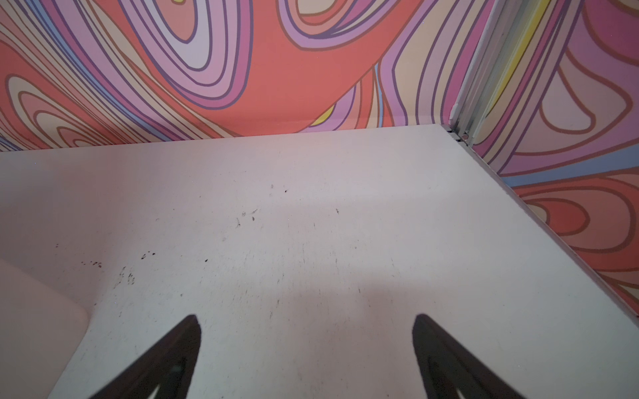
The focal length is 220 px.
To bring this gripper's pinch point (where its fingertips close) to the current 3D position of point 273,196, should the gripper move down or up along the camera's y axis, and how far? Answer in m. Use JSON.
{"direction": "up", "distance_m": 0.054}

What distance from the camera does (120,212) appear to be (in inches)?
10.91

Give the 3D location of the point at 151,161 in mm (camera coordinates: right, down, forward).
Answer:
(-247, -55, 353)

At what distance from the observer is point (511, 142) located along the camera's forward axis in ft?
1.06

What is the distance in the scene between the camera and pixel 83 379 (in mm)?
157

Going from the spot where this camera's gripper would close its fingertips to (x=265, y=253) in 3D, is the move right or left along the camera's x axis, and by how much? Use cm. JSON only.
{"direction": "left", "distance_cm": 4.4}

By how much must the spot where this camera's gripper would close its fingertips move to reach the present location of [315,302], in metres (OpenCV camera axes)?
(0.005, 0.030, 0.093)

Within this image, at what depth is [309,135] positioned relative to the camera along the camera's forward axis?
384 mm

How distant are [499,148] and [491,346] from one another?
11.75 inches

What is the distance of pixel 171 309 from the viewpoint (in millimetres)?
189

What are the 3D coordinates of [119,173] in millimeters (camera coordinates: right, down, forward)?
(-283, -36, 336)

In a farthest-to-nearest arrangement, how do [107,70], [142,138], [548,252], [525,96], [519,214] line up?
[142,138] > [107,70] > [525,96] > [519,214] > [548,252]

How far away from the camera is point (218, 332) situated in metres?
0.18

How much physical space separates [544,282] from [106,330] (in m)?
0.36

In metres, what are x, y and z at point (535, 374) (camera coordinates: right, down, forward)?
(0.151, 0.109, 0.148)

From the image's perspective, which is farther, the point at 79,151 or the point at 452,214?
the point at 79,151

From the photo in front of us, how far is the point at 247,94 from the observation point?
391 millimetres

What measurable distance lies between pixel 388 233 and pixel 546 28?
302 millimetres

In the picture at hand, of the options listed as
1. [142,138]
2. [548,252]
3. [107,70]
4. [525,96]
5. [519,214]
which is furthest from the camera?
[142,138]

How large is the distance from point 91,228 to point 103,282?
8.9cm

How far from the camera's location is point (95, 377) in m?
0.16

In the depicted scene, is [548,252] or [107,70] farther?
[107,70]

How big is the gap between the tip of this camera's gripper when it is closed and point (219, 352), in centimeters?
11.2

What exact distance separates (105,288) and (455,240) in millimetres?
337

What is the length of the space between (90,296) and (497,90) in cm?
55.7

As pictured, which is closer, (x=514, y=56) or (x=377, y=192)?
(x=377, y=192)

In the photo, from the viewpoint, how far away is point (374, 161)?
12.78 inches
